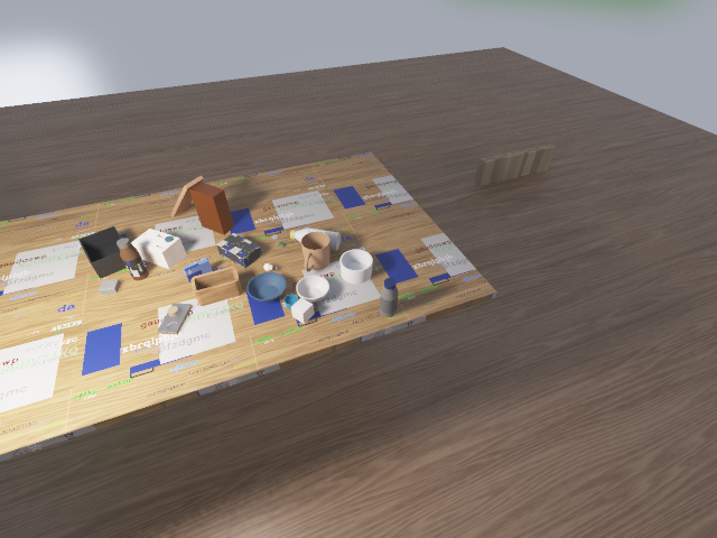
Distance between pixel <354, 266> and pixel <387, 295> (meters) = 0.22 metres
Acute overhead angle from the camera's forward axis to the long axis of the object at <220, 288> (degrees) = 67 degrees
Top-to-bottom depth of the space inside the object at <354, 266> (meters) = 0.05 metres
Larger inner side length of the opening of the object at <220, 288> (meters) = 0.10 metres
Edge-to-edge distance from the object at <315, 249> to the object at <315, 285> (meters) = 0.02 metres
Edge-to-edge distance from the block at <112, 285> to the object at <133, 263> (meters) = 0.03 metres
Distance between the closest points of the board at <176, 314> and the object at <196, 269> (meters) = 0.08 metres
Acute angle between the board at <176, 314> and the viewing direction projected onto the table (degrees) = 5 degrees
